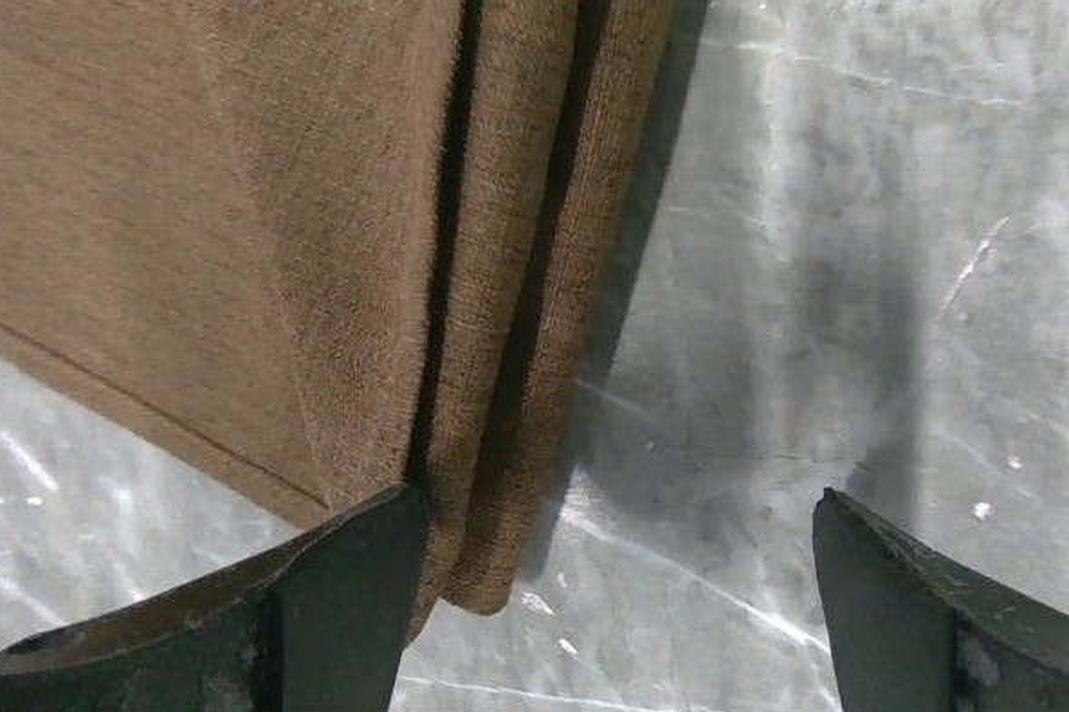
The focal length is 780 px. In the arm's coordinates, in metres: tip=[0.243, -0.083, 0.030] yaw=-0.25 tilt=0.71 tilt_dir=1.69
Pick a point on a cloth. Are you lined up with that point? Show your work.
Cloth: at (260, 177)
Where the gripper would land if lowered vertically: (651, 464)
Gap right in the image: about -0.087 m
Gap up in the image: about 0.060 m
Image right, in the arm's axes = (cos(yaw), sin(yaw)) = (cos(-0.25), sin(-0.25)) = (0.969, -0.247)
Image up, in the arm's axes = (-sin(yaw), cos(yaw)) = (0.247, 0.969)
Move = gap right * image right + gap up * image up = -0.087 * (0.969, -0.247) + 0.060 * (0.247, 0.969) = (-0.069, 0.080) m
Target = tip + move = (0.243, -0.083) + (-0.069, 0.080) = (0.174, -0.003) m
Distance to move = sqrt((-0.069)^2 + 0.080^2) = 0.106 m
Lined up (within 0.02 m)? 0.106 >= 0.02, so no
